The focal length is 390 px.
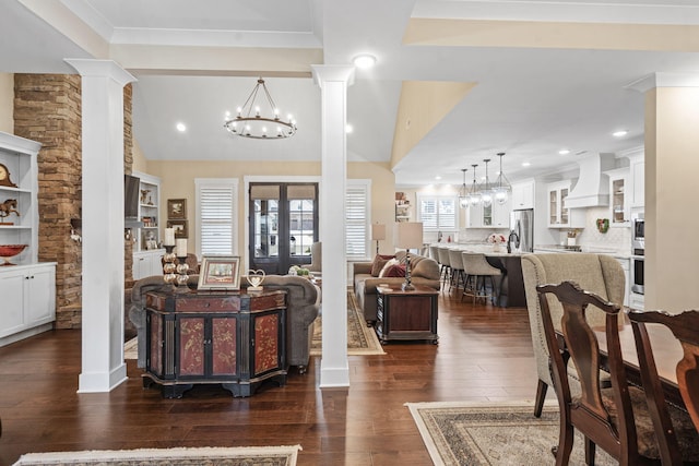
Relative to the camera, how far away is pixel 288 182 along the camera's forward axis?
8258mm

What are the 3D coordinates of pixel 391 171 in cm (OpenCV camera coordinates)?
(92, -133, 841)

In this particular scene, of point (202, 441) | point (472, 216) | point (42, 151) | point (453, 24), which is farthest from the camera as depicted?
point (472, 216)

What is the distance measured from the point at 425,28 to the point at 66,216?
195 inches

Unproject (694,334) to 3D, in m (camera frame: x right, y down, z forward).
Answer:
(0.94, 0.28, 1.05)

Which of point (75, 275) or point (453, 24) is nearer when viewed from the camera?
point (453, 24)

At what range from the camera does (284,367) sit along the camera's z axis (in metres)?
3.22

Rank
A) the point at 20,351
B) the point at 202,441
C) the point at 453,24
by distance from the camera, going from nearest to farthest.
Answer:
the point at 202,441
the point at 453,24
the point at 20,351

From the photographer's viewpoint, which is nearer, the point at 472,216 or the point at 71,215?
the point at 71,215

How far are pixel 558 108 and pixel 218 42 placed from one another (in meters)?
3.48

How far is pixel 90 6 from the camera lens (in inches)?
112

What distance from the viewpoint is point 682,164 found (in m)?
3.22

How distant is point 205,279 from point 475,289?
487cm

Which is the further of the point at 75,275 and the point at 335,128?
the point at 75,275

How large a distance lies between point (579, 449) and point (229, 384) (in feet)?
7.93

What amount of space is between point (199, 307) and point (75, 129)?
3.86 metres

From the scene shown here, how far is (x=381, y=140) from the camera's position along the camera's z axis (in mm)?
7867

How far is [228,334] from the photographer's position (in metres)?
3.01

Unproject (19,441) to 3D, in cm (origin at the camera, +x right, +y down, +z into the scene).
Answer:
(-204, 129, 238)

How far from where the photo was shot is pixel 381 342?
14.5ft

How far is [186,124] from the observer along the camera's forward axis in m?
7.53

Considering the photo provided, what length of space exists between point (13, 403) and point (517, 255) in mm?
6302

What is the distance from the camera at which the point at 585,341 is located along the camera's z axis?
1.57 meters
